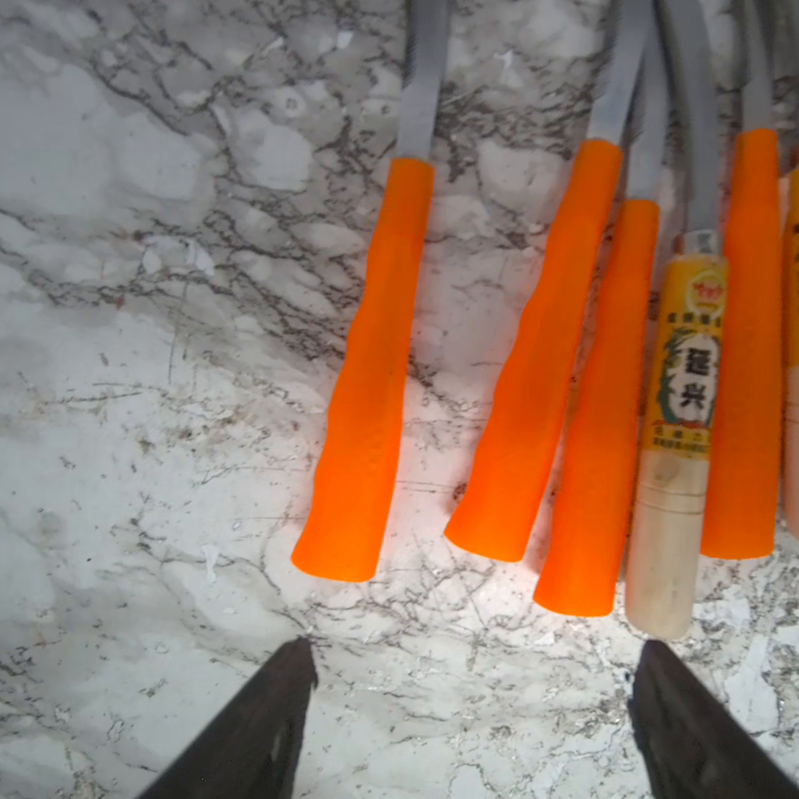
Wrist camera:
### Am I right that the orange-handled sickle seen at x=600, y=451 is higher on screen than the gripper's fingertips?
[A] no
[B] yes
[B]

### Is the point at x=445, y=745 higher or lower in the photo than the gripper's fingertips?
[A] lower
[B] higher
[A]

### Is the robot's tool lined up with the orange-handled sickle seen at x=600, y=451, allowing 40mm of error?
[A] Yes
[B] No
[B]

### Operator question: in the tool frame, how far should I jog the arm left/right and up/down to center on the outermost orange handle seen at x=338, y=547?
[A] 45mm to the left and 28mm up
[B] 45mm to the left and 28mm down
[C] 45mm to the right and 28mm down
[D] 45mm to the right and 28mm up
[B]

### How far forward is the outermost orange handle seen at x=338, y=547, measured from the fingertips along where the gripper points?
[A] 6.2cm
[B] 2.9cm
[A]

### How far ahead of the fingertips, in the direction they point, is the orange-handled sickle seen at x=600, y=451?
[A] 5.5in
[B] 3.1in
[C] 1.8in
[B]

